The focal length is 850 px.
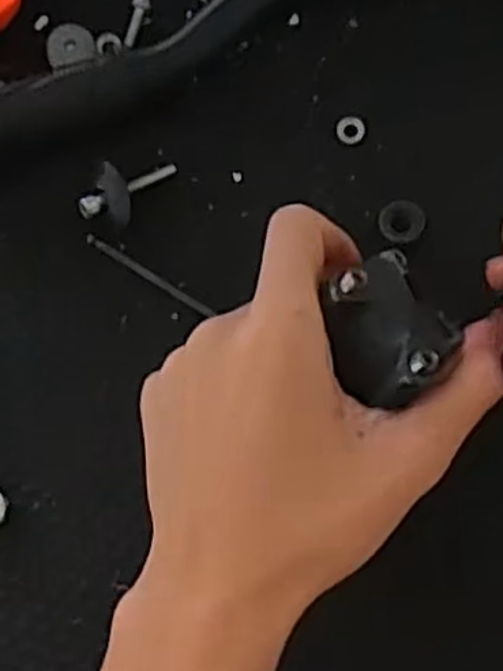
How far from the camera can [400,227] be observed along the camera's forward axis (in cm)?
36.3

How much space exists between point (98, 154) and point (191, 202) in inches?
1.74

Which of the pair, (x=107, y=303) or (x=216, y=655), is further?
(x=107, y=303)

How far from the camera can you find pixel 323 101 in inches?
14.94

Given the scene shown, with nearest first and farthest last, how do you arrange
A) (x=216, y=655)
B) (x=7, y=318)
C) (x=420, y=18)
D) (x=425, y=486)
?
1. (x=216, y=655)
2. (x=425, y=486)
3. (x=7, y=318)
4. (x=420, y=18)

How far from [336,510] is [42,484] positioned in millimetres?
143

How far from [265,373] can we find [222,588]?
64 millimetres

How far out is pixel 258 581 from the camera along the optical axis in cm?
24.3

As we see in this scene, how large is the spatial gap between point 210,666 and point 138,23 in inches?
10.98

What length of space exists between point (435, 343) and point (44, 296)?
174 mm

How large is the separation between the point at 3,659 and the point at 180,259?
0.18 metres

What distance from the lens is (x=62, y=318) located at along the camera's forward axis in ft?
1.17

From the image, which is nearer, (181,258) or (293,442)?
(293,442)

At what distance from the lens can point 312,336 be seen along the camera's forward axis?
0.822ft

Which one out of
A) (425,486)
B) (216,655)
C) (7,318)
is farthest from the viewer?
(7,318)

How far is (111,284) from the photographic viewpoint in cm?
36.0

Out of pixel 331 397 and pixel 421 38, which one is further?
pixel 421 38

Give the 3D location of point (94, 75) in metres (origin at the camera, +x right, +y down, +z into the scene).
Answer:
(-0.066, -0.108, 0.355)

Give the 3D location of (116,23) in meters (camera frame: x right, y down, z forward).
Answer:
(-0.061, -0.140, 0.385)

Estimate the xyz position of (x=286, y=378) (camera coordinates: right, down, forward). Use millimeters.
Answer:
(10, 13, 246)

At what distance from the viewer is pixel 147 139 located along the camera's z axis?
0.37m

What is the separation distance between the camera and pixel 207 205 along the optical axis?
37.0cm

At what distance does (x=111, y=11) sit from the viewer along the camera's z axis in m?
0.39
